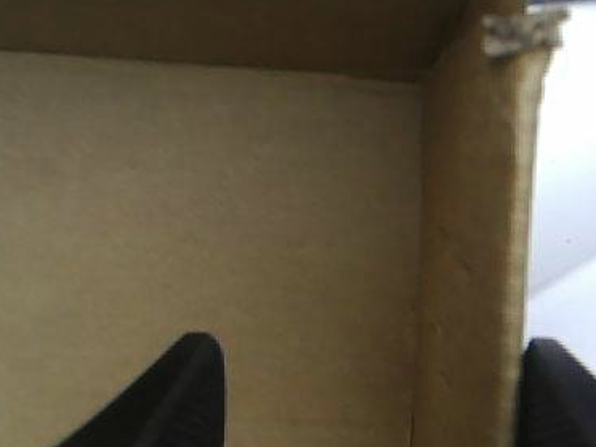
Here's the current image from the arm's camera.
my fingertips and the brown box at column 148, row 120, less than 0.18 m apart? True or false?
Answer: True.
